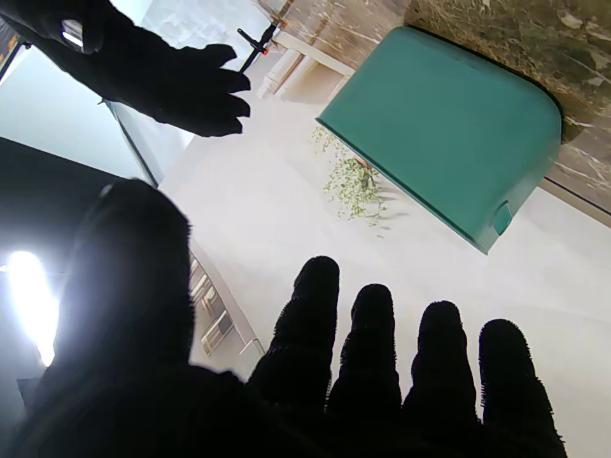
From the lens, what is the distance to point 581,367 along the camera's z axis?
456 millimetres

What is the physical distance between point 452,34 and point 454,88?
5.3 cm

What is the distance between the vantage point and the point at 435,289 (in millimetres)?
618

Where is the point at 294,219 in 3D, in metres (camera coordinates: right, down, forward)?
(-0.022, -0.024, 0.868)

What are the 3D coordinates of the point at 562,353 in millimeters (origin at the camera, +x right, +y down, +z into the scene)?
(383, 186, 475)

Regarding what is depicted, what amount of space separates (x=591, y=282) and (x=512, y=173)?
1.071 ft

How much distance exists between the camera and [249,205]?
978 millimetres

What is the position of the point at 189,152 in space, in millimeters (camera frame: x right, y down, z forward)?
(-384, -256, 1226)

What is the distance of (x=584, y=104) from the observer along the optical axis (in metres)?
0.270

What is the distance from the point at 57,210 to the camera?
2.893 metres

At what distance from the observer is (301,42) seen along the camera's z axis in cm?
84.0

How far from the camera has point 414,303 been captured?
0.635m

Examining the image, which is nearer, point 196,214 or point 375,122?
point 375,122

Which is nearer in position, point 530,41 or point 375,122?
point 530,41

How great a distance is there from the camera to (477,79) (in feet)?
1.034

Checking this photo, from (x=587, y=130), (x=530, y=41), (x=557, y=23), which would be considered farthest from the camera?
(x=587, y=130)

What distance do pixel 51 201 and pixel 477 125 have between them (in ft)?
10.826

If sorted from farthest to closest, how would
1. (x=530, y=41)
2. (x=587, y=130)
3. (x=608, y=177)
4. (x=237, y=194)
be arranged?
(x=237, y=194) → (x=608, y=177) → (x=587, y=130) → (x=530, y=41)

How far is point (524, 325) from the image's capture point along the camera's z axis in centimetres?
51.6

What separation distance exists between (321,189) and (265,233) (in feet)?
0.645

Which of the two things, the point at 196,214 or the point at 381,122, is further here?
the point at 196,214

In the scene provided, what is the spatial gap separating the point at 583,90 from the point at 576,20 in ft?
0.248

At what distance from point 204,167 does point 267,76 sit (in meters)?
0.344
